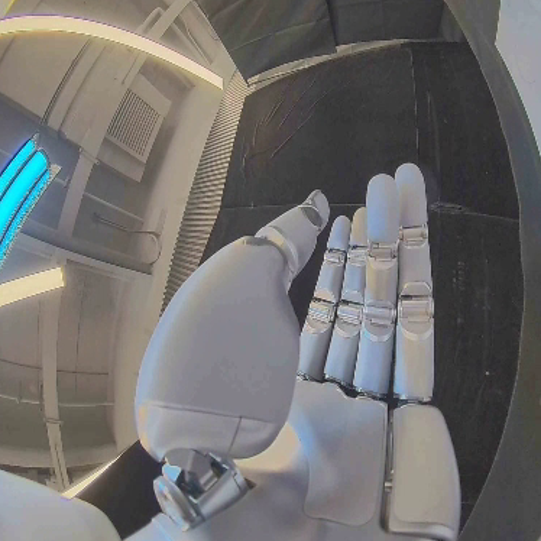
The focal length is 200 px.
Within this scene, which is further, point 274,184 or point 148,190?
point 148,190

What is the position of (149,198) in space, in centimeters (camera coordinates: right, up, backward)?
(-113.6, 52.7, -159.6)

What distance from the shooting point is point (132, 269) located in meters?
1.308

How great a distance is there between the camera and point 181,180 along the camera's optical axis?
139.3 cm

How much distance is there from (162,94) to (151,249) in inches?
49.65

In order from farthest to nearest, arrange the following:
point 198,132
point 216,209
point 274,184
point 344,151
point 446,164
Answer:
point 198,132, point 216,209, point 274,184, point 344,151, point 446,164

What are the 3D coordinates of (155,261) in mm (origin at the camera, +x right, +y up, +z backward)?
(-873, 54, -1347)

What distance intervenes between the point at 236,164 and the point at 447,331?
1.166 meters

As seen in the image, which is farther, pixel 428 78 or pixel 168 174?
pixel 168 174

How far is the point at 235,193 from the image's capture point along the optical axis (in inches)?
39.79

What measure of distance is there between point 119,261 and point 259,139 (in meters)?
1.253

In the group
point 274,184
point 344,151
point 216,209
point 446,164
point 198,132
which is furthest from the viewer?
point 198,132

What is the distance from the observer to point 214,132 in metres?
1.284

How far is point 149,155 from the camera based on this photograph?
1499 mm

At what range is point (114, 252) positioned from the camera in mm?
1259

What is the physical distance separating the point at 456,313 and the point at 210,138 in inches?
63.91

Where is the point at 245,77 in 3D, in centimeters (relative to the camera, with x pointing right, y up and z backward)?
(-19.1, 105.5, -108.6)

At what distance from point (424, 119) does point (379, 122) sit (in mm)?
190

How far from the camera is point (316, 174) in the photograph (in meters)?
0.761

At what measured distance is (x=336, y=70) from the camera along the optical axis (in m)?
0.793

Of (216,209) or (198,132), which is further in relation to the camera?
(198,132)

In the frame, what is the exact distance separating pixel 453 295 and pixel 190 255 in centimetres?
127.0

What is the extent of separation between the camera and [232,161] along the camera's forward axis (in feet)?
3.559
